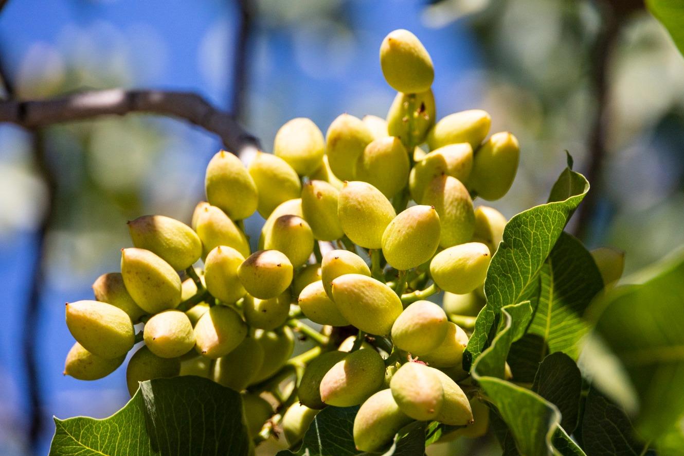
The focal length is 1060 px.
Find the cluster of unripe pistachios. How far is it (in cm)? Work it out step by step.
Location: (321, 268)
Edges: (74, 376), (515, 172)
Size in the image = sqrt((515 - 74)^2 + (376 - 172)^2) = 486 px
True size ≈ 15.1 cm
Distance = focal length * true size / size in the image = 1060 * 15.1 / 486 = 32.9 cm
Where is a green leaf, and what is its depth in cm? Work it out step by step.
Location: (524, 256)
Edges: (464, 366), (575, 173)
Size in the image = sqrt((575 - 464)^2 + (366 - 173)^2) = 223 px
True size ≈ 6.4 cm
Distance = focal length * true size / size in the image = 1060 * 6.4 / 223 = 30.4 cm
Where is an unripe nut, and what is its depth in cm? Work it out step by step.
Location: (366, 302)
Edges: (333, 280), (393, 321)
Size in the image = sqrt((393 - 333)^2 + (321 - 280)^2) = 73 px
True size ≈ 2.1 cm
Distance = focal length * true size / size in the image = 1060 * 2.1 / 73 = 30.5 cm
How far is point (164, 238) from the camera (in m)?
0.331
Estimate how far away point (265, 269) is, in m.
0.316
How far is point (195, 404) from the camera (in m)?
0.321
